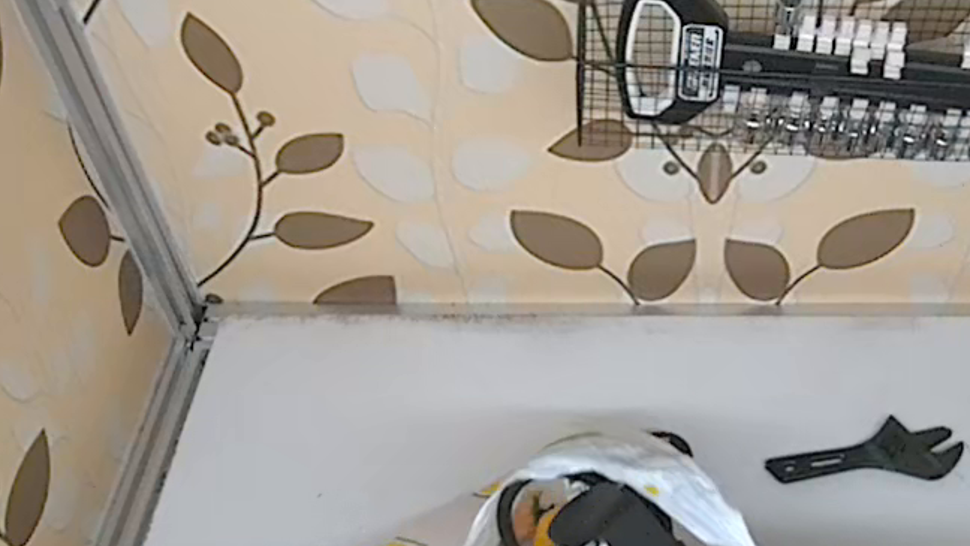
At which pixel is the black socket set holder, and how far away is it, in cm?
(680, 51), 85.5 cm
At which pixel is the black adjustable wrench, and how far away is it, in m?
(927, 454), 1.095 m
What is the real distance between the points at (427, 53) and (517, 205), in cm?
19.2
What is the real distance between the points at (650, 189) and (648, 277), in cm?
12.3
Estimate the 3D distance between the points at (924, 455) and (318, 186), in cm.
67.6
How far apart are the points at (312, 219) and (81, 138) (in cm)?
22.9
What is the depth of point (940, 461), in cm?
108.8
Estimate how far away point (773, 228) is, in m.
1.180
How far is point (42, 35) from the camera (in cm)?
97.9
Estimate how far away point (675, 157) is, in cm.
111.3
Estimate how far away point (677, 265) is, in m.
1.224
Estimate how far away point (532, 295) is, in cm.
124.5
